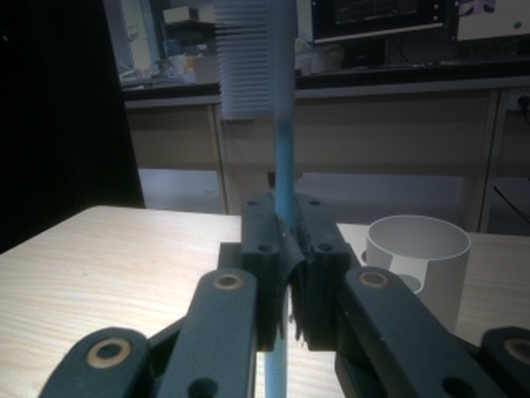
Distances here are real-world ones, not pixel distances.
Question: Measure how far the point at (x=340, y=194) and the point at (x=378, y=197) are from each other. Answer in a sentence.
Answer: In the real scene, the point at (x=340, y=194) and the point at (x=378, y=197) are separated by 0.23 meters, point to point.

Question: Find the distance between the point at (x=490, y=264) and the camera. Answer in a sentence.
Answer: In camera coordinates, the point at (x=490, y=264) has a depth of 0.41 meters.

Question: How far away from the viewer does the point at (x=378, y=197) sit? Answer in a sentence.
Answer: The estimated depth of the point at (x=378, y=197) from the camera is 2.18 meters.

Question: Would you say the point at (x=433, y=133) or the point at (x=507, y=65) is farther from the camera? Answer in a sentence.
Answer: Ranking the point at (x=433, y=133) and the point at (x=507, y=65) by depth, the farther comes out as the point at (x=433, y=133).

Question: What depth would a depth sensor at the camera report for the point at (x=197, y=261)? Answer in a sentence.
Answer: Relative to the camera, the point at (x=197, y=261) sits at a depth of 0.46 meters.

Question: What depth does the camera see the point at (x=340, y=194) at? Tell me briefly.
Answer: The scene depth at the point at (x=340, y=194) is 2.28 meters.

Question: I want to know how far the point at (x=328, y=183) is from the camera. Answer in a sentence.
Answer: The distance between the lens and the point at (x=328, y=183) is 2.47 meters.

